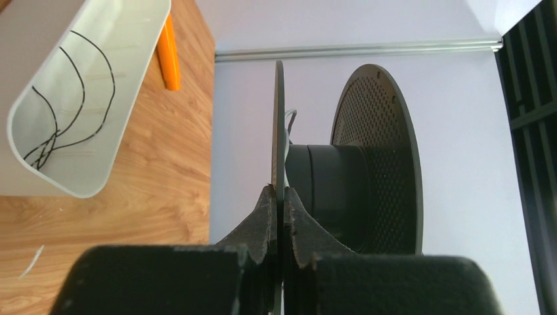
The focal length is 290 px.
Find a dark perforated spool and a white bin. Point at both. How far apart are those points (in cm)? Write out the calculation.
Dark perforated spool: at (372, 126), depth ≈ 18.5 cm
White bin: at (121, 24), depth ≈ 39.2 cm
Gap in the image plane ≈ 33.0 cm
Depth gap = 39.2 - 18.5 = 20.7 cm
Distance = sqrt(gap in the image plane^2 + depth gap^2) = sqrt(33.0^2 + 20.7^2) = 39.0 cm
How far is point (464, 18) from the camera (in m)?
0.836
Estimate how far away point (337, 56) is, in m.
0.972
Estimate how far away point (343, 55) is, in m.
0.969
